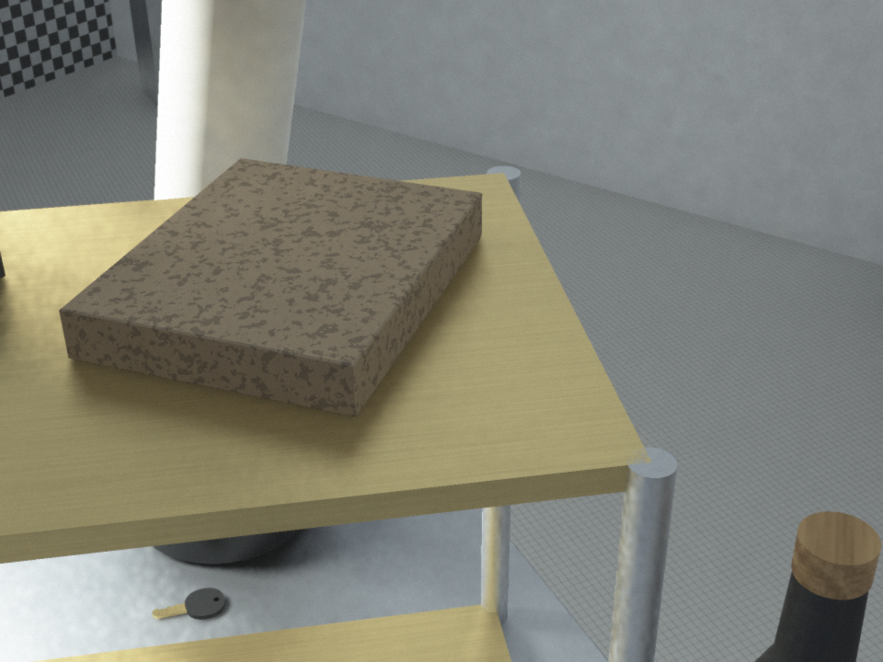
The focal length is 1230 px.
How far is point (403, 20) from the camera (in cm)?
366.4
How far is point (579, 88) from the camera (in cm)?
341.0
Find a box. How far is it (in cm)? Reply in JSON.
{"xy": [280, 284], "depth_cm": 51.5}
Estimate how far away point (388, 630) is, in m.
0.813
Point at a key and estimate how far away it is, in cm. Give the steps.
Pixel: (196, 605)
Opposite edges: (152, 612), (223, 600)
Span in pixels = sqrt((223 - 152)**2 + (612 - 600)**2) = 72 px
Real span ~ 4.9 cm
Depth = focal length * real span / span in pixels = 1230 * 4.9 / 72 = 83.7 cm
